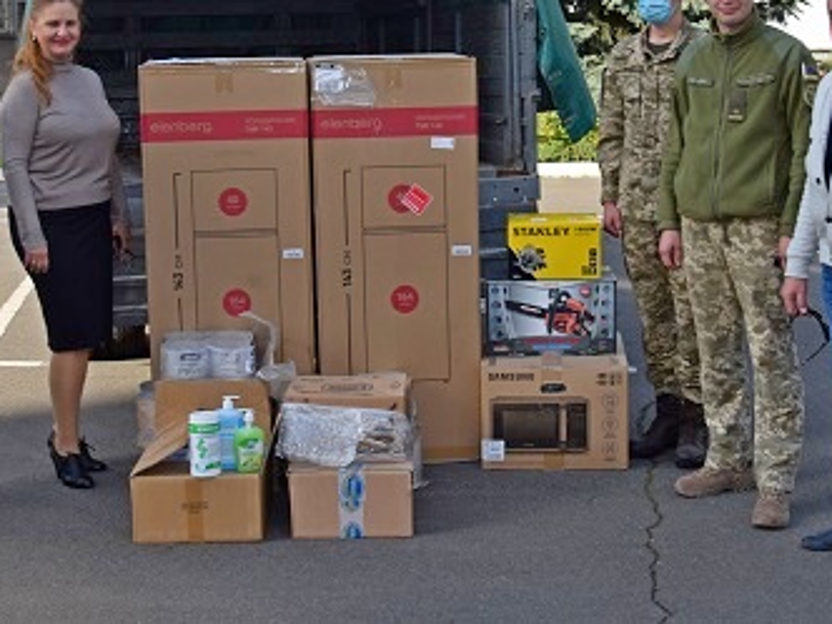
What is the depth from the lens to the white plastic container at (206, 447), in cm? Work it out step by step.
Opposite edges: (202, 409), (205, 478)
Physical size across the view ≈ 24.1 cm
Size in the image = √((205 - 202)² + (478 - 409)²) = 69 px
Focal length ≈ 1860 px
Depth = focal length × physical size / size in the image = 1860 × 24.1 / 69 = 649.7 cm
